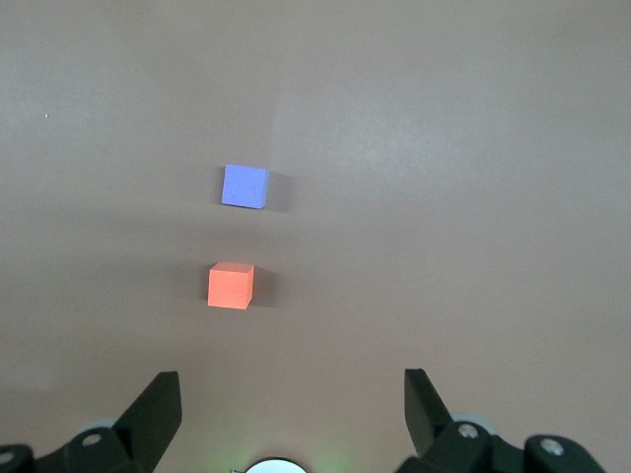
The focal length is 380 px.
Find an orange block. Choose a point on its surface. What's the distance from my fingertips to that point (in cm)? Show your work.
Where the fingertips would meet: pixel (292, 376), depth ≈ 16.4 cm
Orange block: pixel (231, 280), depth ≈ 60.3 cm
Forward = object depth - fingertip depth = 60.3 - 16.4 = 43.9 cm
Right of the fingertips ≈ -12.6 cm
Down from the fingertips ≈ 0.7 cm
Total distance = √(forward² + right² + down²) = √(43.9² + (-12.6)² + 0.7²) = 45.7 cm
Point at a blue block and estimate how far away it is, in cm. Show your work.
Position in the image: (244, 182)
Edge pixels: (224, 183), (266, 189)
Size in the image = √((266 - 224)² + (189 - 183)²) = 42 px
Real size ≈ 6.4 cm
Distance from the camera = focal length × real size / size in the image = 380 × 6.4 / 42 = 57.9 cm
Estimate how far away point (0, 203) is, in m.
0.647
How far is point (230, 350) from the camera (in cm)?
69.0
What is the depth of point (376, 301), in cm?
67.4
